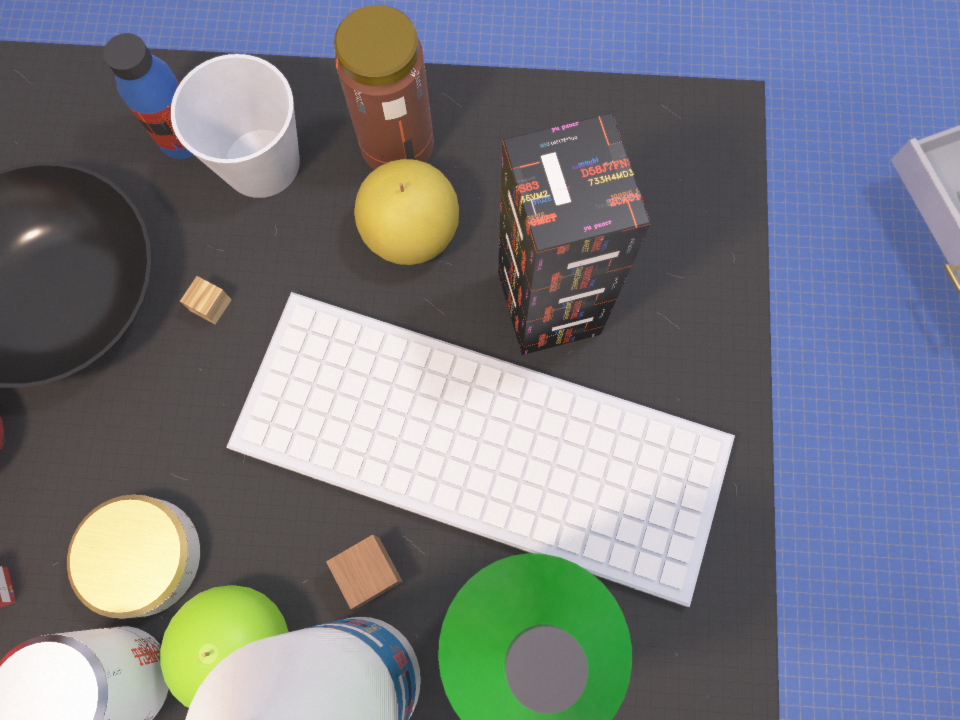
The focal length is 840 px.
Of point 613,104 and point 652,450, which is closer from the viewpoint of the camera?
point 652,450

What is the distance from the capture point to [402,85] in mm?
579

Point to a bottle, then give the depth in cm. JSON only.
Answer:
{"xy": [535, 647], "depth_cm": 30.8}

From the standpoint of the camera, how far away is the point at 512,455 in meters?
0.621

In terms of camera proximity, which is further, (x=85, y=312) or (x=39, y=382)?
(x=85, y=312)

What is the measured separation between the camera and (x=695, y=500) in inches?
24.08

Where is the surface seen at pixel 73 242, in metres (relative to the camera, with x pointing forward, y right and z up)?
(0.682, -0.330, 0.095)

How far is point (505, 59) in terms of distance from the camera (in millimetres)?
1805

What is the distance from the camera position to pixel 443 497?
2.014ft

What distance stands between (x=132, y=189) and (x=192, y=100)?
106 mm

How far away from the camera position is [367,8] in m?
0.573

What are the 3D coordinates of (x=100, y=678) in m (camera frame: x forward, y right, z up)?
(0.498, -0.225, -0.189)

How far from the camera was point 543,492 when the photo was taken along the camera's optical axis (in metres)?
0.617

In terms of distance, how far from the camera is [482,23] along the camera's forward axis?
6.000 feet

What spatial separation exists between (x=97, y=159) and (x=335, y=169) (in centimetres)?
20.1

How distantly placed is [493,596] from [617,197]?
0.226 m

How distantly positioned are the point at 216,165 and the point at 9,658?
35.3 cm

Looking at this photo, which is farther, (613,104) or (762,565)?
(613,104)

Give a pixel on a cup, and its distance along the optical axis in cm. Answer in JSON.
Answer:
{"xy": [239, 123], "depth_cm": 69.4}
